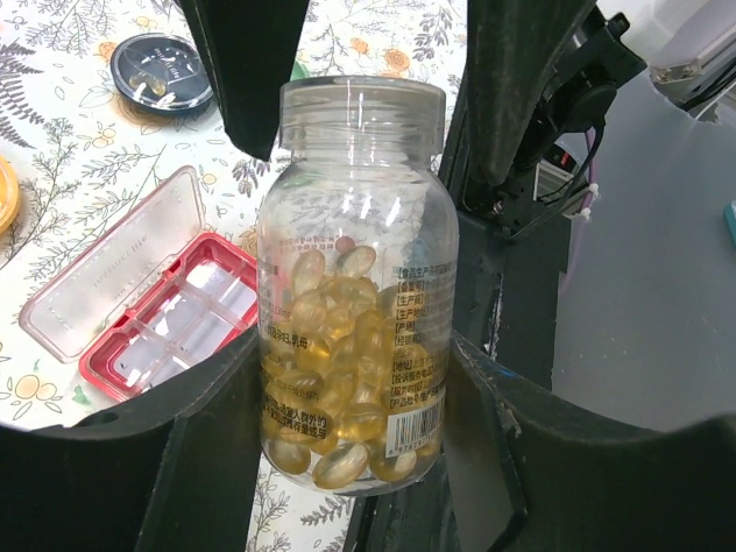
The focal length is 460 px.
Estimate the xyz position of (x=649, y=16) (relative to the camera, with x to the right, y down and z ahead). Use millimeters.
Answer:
(182, -168, 298)

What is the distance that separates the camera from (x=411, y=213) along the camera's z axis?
9.8 cm

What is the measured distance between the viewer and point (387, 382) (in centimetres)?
10.1

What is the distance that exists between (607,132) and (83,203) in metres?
0.533

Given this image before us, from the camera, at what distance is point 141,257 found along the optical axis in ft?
0.862

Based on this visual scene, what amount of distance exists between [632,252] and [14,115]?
0.532 meters

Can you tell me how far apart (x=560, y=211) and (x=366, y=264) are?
15.48 inches

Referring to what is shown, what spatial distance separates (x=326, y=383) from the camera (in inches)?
3.97

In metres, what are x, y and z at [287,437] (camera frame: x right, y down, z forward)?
(-0.019, 0.038, 0.107)

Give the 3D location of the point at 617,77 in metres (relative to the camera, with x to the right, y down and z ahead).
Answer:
(0.183, -0.146, 0.337)

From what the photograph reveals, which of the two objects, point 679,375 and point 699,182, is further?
point 699,182

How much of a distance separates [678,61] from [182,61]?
24.61 inches

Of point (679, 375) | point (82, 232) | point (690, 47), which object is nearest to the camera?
point (82, 232)

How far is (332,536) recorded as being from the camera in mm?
262

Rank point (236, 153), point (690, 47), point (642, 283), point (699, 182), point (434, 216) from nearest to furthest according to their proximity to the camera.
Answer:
point (434, 216)
point (236, 153)
point (642, 283)
point (699, 182)
point (690, 47)

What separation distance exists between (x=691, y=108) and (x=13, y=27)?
0.747 meters

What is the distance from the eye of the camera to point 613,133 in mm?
533

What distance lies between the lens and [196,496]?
3.06 inches

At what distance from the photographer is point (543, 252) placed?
41.2 cm

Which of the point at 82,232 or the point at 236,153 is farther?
the point at 236,153

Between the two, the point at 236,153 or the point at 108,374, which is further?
the point at 236,153

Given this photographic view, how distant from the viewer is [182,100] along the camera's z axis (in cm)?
33.2

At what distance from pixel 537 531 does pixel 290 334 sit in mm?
61
